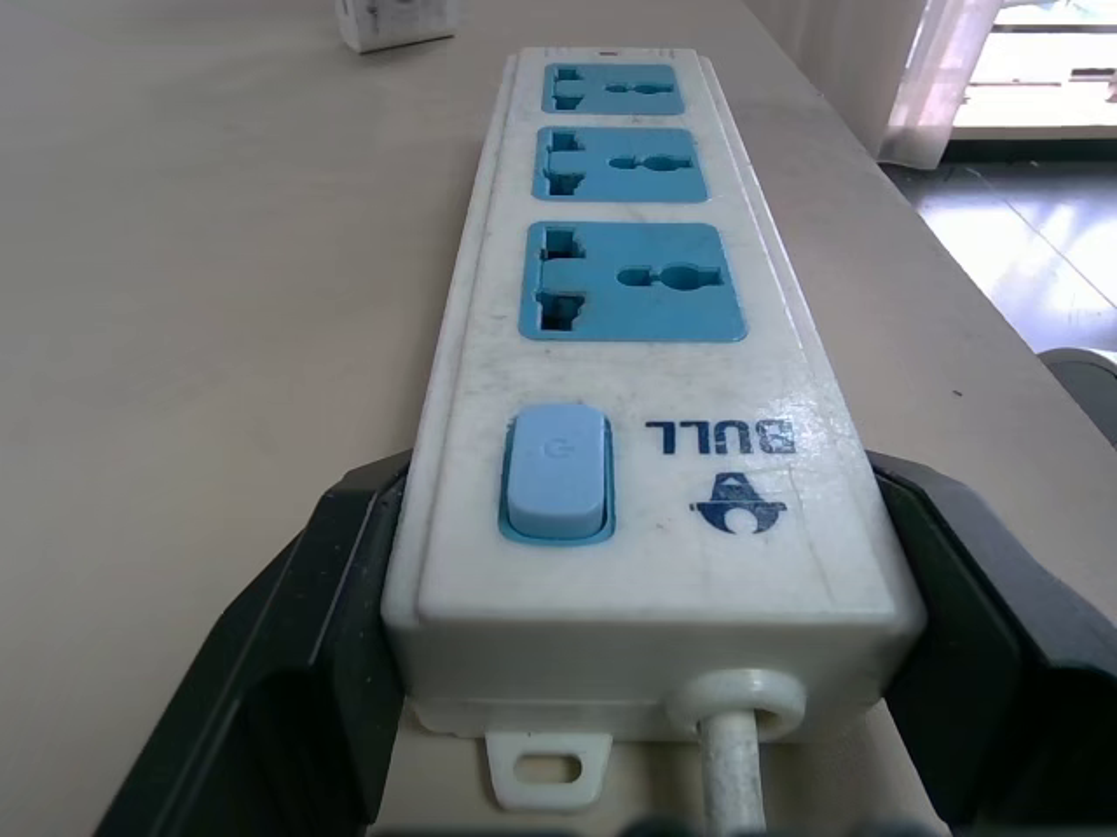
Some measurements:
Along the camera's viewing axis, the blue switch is 8 cm out.
